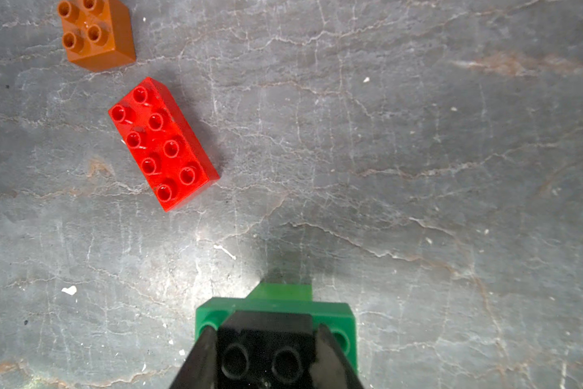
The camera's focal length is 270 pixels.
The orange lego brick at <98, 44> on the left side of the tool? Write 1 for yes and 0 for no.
1
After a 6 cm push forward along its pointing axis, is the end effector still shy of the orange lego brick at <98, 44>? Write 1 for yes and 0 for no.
1
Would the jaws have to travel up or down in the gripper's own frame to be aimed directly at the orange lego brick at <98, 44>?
up
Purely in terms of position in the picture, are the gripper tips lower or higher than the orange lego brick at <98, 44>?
lower
